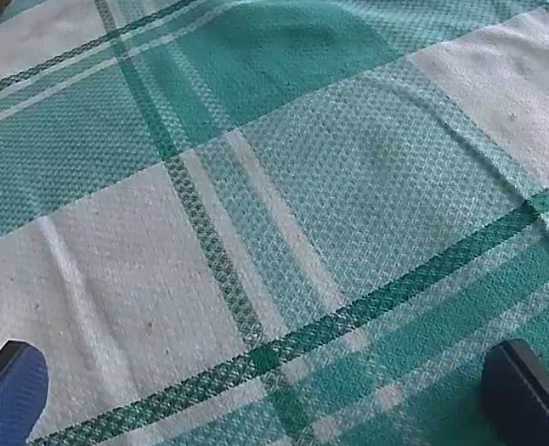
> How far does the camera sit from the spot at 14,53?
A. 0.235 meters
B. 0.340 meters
A
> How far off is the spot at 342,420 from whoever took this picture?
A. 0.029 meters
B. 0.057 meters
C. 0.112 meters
C
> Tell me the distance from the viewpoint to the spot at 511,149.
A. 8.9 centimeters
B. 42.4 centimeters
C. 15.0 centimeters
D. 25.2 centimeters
C
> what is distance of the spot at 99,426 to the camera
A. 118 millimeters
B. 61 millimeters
A
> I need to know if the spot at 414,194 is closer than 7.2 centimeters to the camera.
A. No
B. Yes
A
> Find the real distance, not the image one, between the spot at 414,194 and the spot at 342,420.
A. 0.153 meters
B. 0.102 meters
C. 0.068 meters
C
